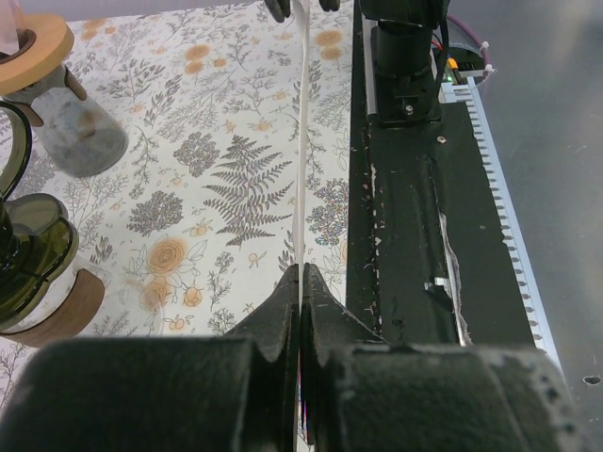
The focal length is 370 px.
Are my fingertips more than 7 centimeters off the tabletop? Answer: yes
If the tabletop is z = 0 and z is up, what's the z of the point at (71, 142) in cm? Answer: roughly 4.7 centimeters
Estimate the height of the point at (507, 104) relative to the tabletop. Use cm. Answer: roughly 0.0 centimeters
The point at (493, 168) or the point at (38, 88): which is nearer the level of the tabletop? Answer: the point at (493, 168)
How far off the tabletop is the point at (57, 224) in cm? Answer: roughly 13.5 centimeters
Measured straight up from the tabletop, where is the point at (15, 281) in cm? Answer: roughly 13.9 centimeters
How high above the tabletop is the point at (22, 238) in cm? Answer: roughly 14.0 centimeters
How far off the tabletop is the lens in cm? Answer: roughly 29.9 centimeters
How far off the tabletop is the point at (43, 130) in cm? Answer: roughly 7.0 centimeters
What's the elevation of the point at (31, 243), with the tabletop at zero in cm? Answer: roughly 13.8 centimeters
